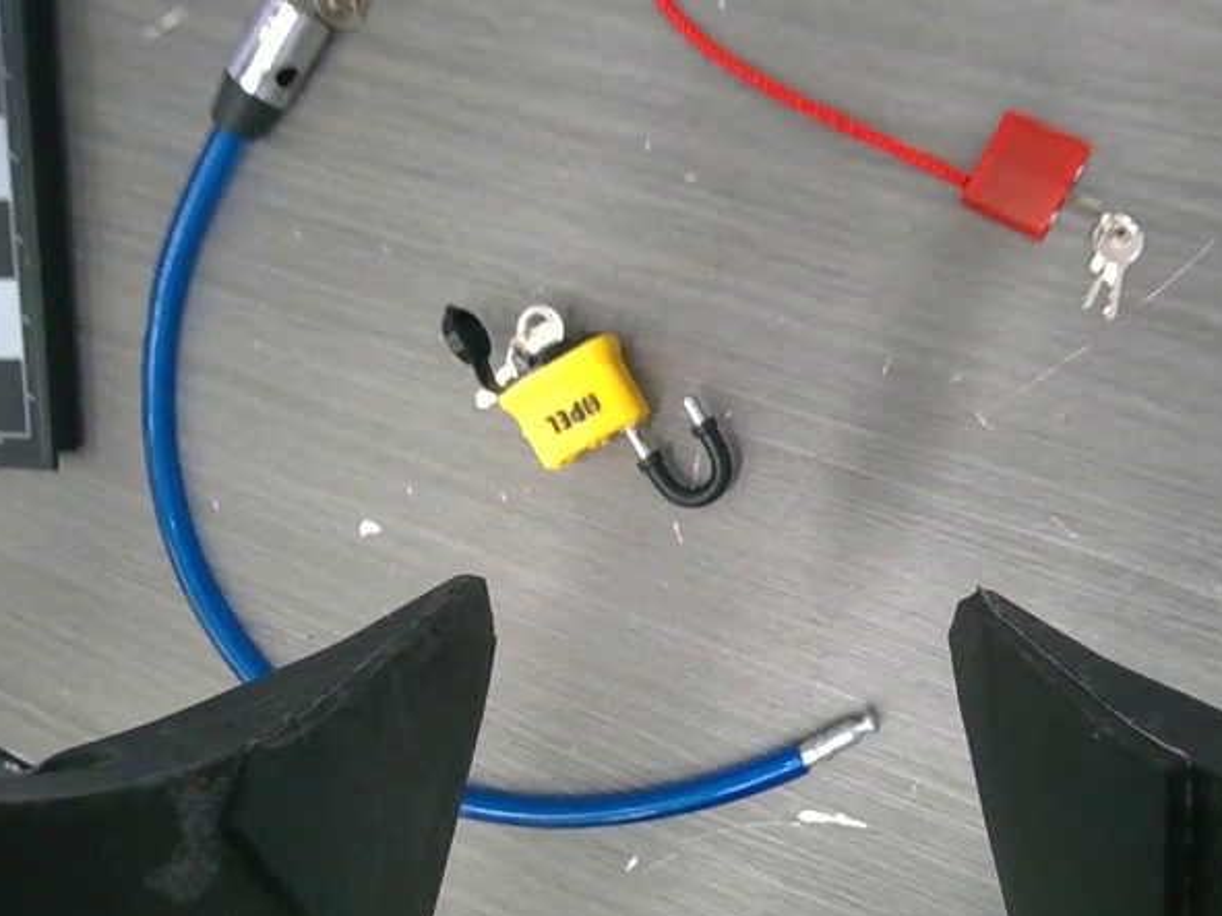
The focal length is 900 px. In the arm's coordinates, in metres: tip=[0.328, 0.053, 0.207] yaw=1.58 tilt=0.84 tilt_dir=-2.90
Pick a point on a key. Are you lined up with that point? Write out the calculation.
Key: pixel (1115, 232)
Where the gripper would land if it went straight down: (859, 507)
Error right in the image ≈ 0.087 m
Error up in the image ≈ 0.098 m
Image right, in the arm's axes = (cos(yaw), sin(yaw)) = (cos(1.58), sin(1.58)) = (-0.009, 1.000)
Image up, in the arm's axes = (-sin(yaw), cos(yaw)) = (-1.000, -0.009)
Move = error right × image right + error up × image up = 0.087 × (-0.009, 1.000) + 0.098 × (-1.000, -0.009) = (-0.099, 0.086) m
Target = tip + move = (0.328, 0.053) + (-0.099, 0.086) = (0.229, 0.139) m
Distance to move = √((-0.099)² + 0.086²) = 0.131 m
Lined up (within 0.02 m)? 0.131 ≥ 0.02, so no
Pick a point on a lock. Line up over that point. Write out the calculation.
Lock: pixel (561, 387)
Where the gripper would land if it went straight down: (859, 507)
Error right in the image ≈ -0.109 m
Error up in the image ≈ 0.044 m
Image right, in the arm's axes = (cos(yaw), sin(yaw)) = (cos(1.58), sin(1.58)) = (-0.009, 1.000)
Image up, in the arm's axes = (-sin(yaw), cos(yaw)) = (-1.000, -0.009)
Move = error right × image right + error up × image up = -0.109 × (-0.009, 1.000) + 0.044 × (-1.000, -0.009) = (-0.043, -0.109) m
Target = tip + move = (0.328, 0.053) + (-0.043, -0.109) = (0.285, -0.056) m
Distance to move = √((-0.043)² + (-0.109)²) = 0.117 m
Lined up to begin with (within 0.02 m)? 0.117 ≥ 0.02, so no
